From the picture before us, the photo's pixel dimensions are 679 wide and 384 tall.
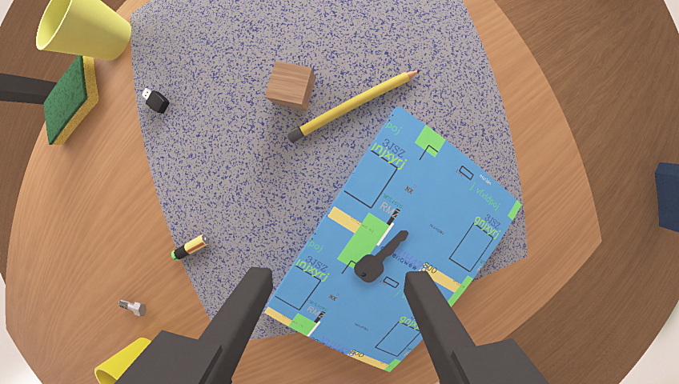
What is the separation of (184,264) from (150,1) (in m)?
0.293

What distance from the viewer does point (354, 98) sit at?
0.194 m

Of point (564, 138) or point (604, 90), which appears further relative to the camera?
point (604, 90)

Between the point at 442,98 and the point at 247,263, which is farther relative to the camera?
the point at 247,263

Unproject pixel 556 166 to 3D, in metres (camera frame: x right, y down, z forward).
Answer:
(0.225, -0.027, 0.206)

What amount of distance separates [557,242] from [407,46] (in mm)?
259

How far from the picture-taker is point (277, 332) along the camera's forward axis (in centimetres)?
23.1

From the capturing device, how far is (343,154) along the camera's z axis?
207 millimetres

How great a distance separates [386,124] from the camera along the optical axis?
7.30 inches

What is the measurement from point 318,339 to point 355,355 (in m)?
0.040

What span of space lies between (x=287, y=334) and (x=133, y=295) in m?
0.198

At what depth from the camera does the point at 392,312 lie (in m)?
0.205

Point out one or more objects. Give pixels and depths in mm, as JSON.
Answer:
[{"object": "pen", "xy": [350, 106], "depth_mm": 194}, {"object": "book", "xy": [368, 218], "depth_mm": 194}, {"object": "cup", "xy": [120, 362], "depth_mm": 178}, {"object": "bolt", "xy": [135, 307], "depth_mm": 218}, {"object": "key", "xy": [375, 262], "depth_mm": 195}, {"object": "battery", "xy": [190, 247], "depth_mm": 209}]

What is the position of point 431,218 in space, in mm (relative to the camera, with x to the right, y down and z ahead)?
(71, 20, 194)

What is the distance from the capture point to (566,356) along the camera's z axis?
1.154 metres

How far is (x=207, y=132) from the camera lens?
0.672ft

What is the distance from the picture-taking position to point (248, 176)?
0.689 ft
